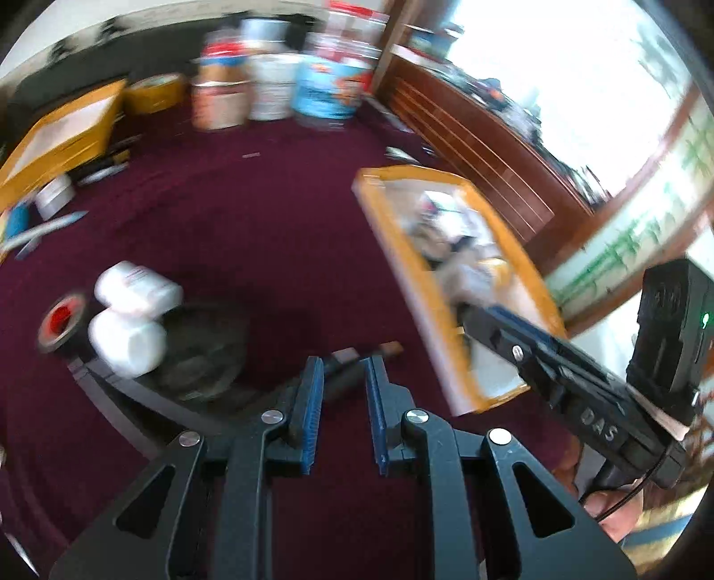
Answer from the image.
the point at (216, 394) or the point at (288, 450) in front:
The point at (288, 450)
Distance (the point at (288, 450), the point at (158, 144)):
407 millimeters
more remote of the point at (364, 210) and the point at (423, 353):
The point at (364, 210)
